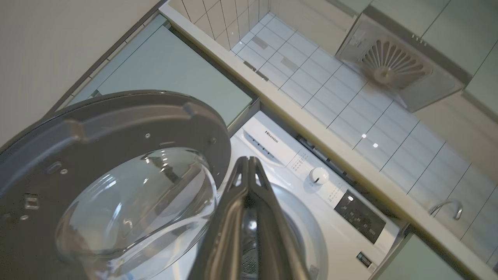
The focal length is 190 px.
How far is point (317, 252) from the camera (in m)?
0.516
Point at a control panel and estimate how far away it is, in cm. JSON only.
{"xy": [358, 214], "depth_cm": 53.2}
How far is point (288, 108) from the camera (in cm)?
57.3
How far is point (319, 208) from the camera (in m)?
0.548
